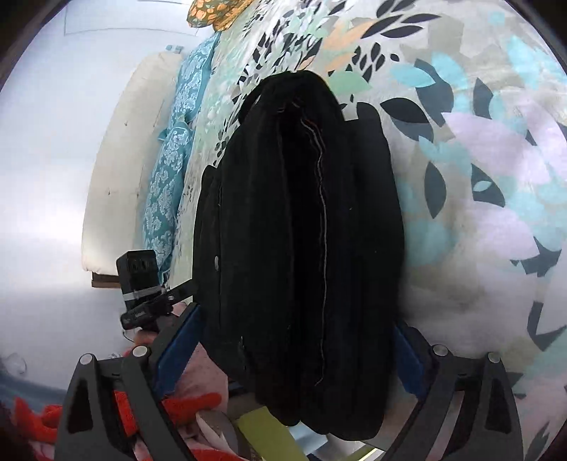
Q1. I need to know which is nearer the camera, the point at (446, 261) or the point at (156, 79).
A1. The point at (446, 261)

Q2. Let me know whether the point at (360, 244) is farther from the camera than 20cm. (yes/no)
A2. No

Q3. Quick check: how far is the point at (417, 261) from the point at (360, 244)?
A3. 3.1cm

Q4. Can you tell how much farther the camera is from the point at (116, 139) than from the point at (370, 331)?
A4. 76.6cm

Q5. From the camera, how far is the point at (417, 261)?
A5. 9.4cm

